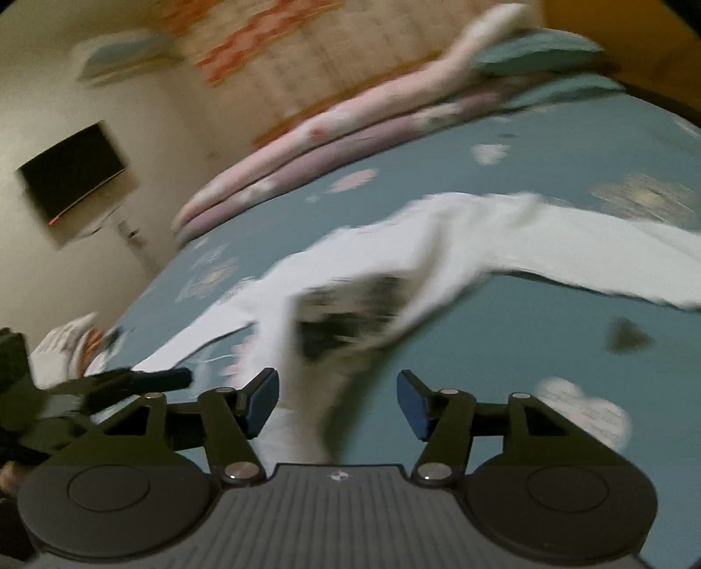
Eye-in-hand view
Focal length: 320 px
Operator: Tell me the distance from the viewpoint to the bed at pixel (504, 342). Use a full sentence.
Robot: Along the camera's viewing axis, the bed at pixel (504, 342) is 26.3 cm out.
Operator: does the white long-sleeved shirt at pixel (394, 263) sit closer to the lens than point (525, 138) does
Answer yes or no.
Robot: Yes.
Operator: I need to know if point (90, 305) is closer than 60 cm to the camera. Answer yes or no.
Robot: No.
